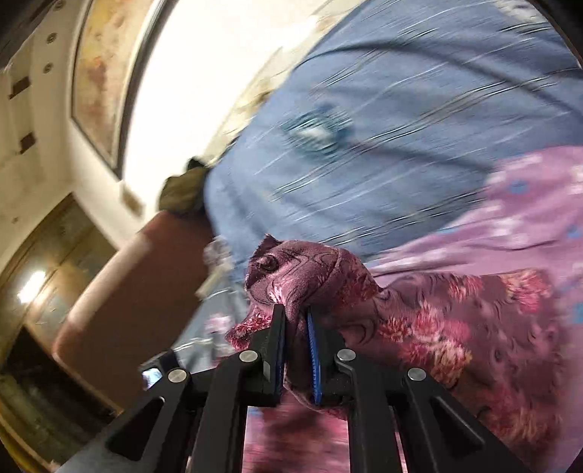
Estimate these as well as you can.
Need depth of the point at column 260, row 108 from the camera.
roughly 53.1 centimeters
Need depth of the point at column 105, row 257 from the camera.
roughly 190.5 centimeters
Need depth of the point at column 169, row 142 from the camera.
roughly 93.8 centimeters
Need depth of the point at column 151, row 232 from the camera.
roughly 74.7 centimeters
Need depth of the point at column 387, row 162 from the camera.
roughly 36.0 centimeters
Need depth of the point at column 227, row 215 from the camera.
roughly 67.7 centimeters
